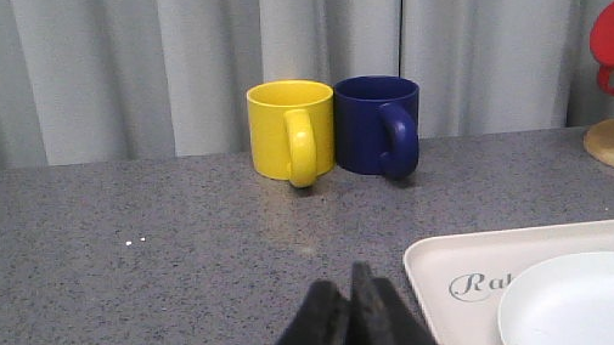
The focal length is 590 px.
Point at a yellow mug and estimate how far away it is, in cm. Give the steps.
Pixel: (291, 112)
Edge pixels: (250, 134), (332, 132)
Apparent span = sqrt((332 - 250)**2 + (134 - 132)**2) = 82 px
Physical span ~ 8.2 cm
Depth = focal length * physical span / apparent span = 590 * 8.2 / 82 = 59.0 cm
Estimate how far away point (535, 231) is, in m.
0.481
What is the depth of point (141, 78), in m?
0.669
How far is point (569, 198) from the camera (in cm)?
55.4
